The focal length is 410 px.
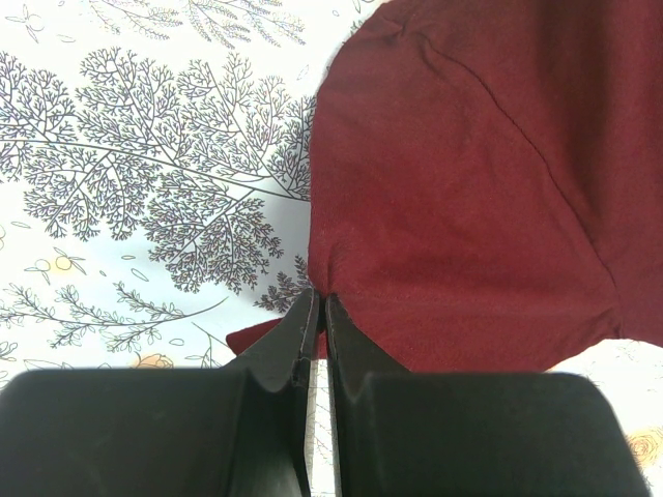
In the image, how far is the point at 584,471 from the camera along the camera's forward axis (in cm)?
2.9

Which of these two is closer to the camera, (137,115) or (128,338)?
(137,115)

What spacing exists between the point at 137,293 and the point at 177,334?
2.8 cm

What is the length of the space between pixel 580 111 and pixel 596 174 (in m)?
0.032

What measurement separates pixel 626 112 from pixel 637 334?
13.3 centimetres

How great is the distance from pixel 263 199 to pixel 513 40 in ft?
0.422

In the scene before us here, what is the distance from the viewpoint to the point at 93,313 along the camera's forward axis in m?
0.192

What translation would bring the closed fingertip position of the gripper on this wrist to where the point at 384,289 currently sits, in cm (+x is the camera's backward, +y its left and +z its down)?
(-4.2, -3.0, -0.1)

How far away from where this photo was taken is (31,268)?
0.594ft

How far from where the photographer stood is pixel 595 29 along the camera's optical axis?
0.553 ft

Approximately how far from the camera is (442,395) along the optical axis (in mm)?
32

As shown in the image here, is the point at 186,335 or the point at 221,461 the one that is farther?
the point at 186,335

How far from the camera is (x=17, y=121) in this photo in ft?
0.530

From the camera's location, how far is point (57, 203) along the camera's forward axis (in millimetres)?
173

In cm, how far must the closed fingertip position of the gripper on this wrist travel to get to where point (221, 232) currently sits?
6.5

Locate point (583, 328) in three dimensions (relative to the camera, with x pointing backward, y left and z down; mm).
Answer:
(-223, -145, 42)

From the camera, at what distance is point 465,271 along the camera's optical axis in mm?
202

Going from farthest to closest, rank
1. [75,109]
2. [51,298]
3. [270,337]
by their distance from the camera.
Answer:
[51,298] > [75,109] > [270,337]

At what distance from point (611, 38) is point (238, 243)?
18.3cm

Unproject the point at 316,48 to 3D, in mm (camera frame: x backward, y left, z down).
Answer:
(-167, 3, -85)

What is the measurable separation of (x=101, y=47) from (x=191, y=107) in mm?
39

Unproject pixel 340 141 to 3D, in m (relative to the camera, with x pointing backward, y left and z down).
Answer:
(-0.178, -0.007, -0.049)

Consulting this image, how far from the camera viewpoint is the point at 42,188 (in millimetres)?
171

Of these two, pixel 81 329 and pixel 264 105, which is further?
pixel 81 329

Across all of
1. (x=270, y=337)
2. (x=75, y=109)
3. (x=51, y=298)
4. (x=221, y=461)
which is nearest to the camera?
(x=221, y=461)

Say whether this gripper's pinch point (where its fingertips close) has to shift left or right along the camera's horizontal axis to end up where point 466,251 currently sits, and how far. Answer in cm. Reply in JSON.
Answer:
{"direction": "right", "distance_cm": 7.2}

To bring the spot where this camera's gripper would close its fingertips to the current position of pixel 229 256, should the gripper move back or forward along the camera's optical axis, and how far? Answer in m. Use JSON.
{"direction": "forward", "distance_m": 0.042}
